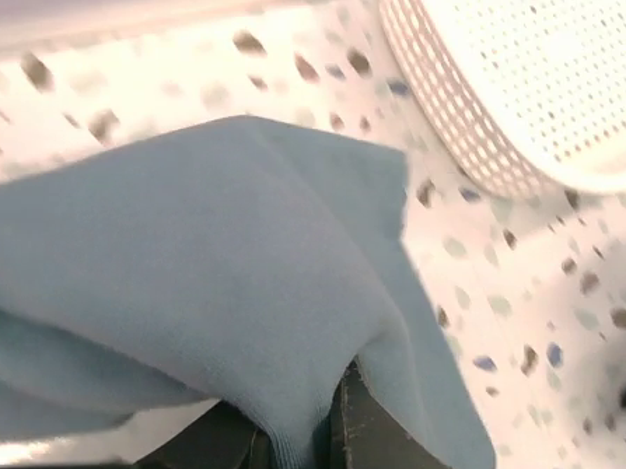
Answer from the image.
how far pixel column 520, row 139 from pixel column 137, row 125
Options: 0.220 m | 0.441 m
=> 0.220 m
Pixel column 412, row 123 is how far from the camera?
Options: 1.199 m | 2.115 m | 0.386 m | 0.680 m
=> 0.386 m
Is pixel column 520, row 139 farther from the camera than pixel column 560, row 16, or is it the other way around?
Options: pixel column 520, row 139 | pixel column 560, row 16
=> pixel column 560, row 16
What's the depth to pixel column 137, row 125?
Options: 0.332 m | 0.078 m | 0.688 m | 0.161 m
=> 0.332 m
